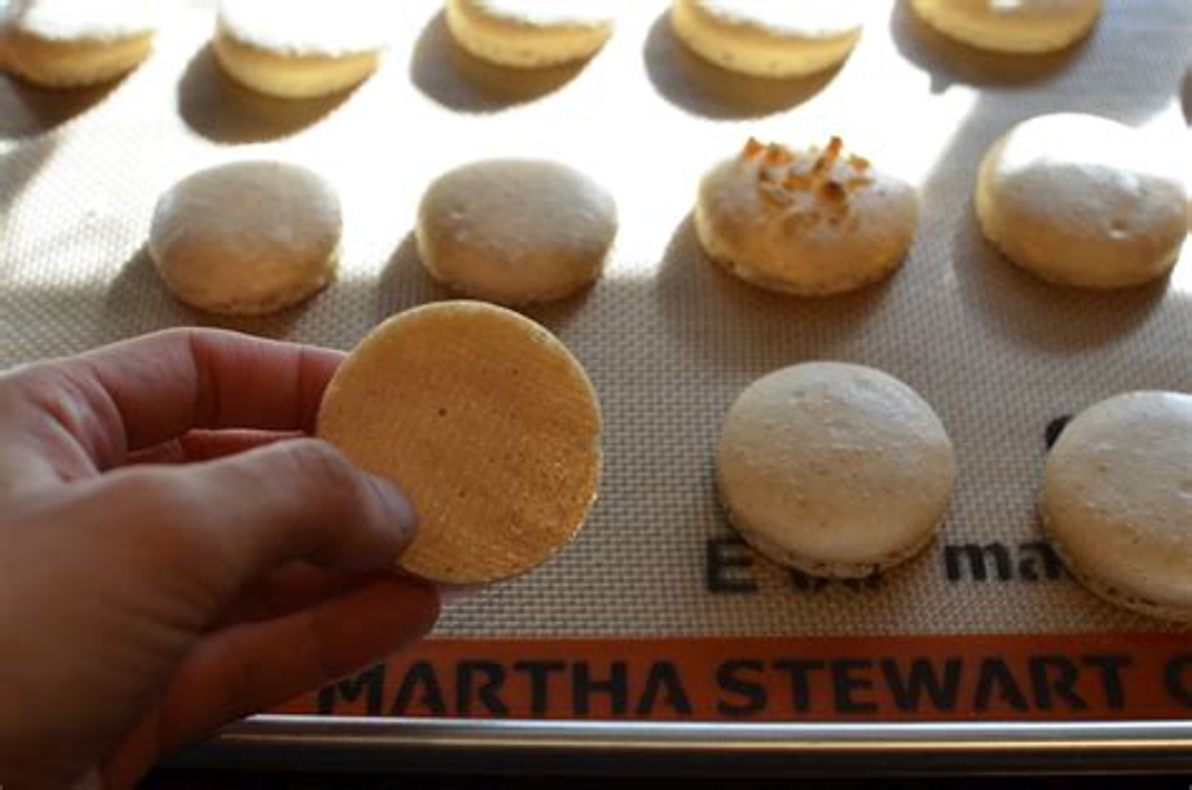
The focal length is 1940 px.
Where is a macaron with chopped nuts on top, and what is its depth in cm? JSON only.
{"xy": [805, 220], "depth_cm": 38.3}
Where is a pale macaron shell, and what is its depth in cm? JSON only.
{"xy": [836, 469], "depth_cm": 34.6}
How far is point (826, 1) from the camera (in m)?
0.42
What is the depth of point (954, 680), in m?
0.34
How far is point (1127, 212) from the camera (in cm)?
38.5
